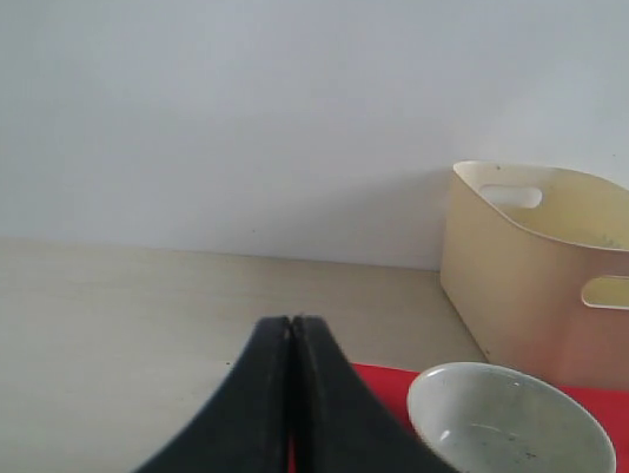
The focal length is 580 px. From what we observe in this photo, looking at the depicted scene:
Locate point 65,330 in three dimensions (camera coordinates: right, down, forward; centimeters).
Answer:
(-22.7, 8.6, 52.8)

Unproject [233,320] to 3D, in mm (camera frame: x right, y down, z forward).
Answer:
(-80, 83, 579)

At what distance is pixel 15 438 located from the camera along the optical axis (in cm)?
40.9

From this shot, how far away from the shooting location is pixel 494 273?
549 mm

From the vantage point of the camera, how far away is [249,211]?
0.694 metres

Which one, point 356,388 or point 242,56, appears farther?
point 242,56

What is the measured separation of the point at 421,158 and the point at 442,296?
160 mm

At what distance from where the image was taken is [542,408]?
0.428 m

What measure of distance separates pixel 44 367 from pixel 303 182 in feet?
1.110

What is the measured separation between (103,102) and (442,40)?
0.376 m

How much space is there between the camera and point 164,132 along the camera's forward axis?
0.651 metres

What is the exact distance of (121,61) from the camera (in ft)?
2.012

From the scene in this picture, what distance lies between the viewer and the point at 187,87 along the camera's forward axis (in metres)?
0.629

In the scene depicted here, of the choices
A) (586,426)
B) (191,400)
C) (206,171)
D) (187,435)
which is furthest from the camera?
(206,171)

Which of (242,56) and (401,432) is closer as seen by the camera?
(401,432)

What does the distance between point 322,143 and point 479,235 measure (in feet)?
0.671

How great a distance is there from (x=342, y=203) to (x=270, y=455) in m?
0.629

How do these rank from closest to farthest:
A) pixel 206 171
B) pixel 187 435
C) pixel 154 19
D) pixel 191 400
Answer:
1. pixel 187 435
2. pixel 191 400
3. pixel 154 19
4. pixel 206 171

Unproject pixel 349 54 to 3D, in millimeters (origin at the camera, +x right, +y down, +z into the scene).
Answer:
(38, -196, 620)

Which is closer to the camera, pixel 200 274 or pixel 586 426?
pixel 586 426

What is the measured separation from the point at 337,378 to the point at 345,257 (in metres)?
0.639

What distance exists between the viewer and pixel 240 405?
0.271ft

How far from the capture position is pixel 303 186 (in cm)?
68.5
